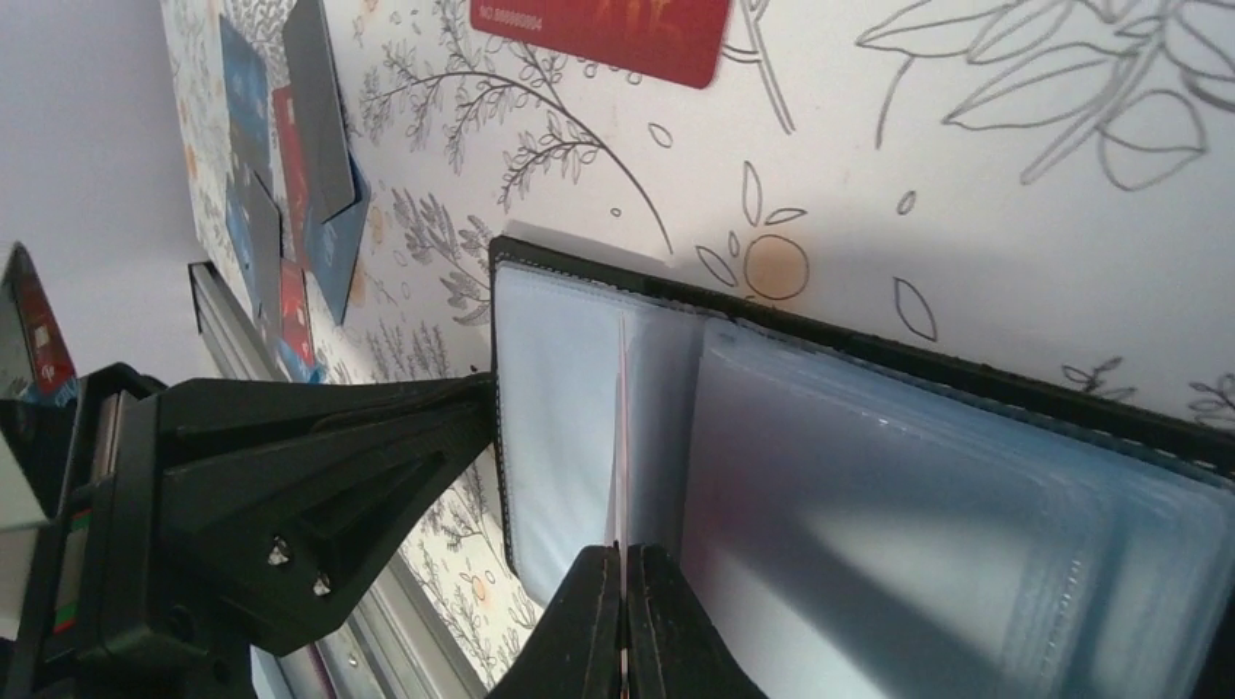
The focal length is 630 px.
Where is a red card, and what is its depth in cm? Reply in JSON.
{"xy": [284, 112], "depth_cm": 29.0}
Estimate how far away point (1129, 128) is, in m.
0.067
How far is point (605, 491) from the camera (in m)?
0.140
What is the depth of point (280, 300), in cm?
36.7
